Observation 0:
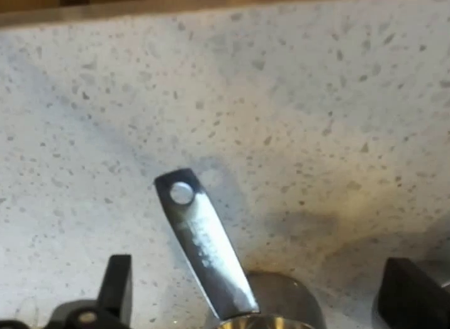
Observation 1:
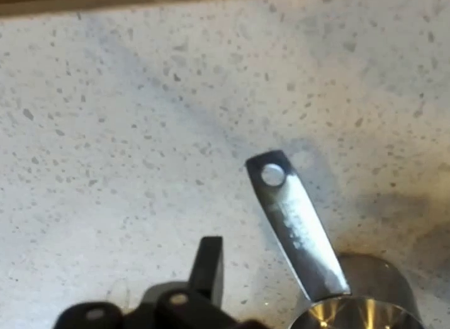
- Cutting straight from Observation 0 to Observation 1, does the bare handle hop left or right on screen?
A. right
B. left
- A
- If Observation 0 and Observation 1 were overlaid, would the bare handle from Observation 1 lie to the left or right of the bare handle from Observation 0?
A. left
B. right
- B
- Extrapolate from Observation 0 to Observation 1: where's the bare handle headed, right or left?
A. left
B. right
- B
